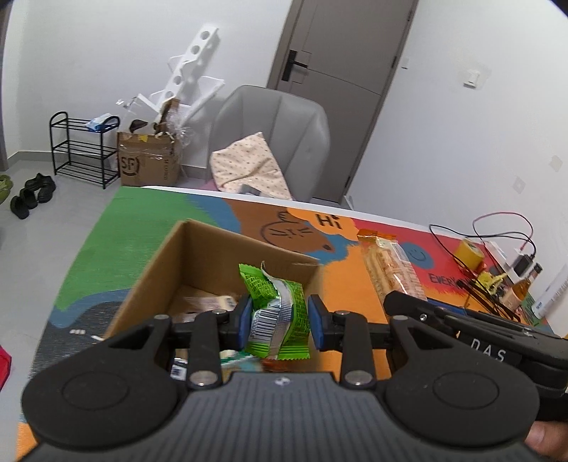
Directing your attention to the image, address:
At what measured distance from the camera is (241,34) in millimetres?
1379

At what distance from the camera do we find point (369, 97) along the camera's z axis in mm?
1753

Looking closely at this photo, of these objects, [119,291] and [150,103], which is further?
[150,103]

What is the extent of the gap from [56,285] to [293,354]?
54.58 inches

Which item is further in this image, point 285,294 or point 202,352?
point 285,294

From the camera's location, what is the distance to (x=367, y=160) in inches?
77.04

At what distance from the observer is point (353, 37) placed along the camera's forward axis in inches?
56.88

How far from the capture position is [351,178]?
86.30 inches

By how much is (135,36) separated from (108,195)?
1.171 m

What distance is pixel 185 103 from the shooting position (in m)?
1.585

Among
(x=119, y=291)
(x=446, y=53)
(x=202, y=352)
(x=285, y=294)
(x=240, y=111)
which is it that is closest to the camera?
(x=202, y=352)

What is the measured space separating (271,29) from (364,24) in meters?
0.683

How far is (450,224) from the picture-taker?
108.7 centimetres

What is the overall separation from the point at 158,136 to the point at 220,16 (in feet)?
3.068

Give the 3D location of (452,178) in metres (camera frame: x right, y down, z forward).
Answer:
(0.854, -0.291, 1.091)

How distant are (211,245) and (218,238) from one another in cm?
1.4

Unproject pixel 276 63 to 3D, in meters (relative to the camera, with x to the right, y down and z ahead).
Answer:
(-0.034, -1.204, 1.544)

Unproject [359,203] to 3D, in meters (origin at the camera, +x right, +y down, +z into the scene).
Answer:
(0.618, -0.268, 2.029)

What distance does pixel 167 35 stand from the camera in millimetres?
1279

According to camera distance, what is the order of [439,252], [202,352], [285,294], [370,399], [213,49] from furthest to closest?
[213,49], [439,252], [285,294], [202,352], [370,399]

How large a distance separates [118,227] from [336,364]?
14.86 inches

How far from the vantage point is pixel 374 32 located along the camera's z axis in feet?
4.635

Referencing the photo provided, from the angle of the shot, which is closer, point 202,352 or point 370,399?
point 370,399
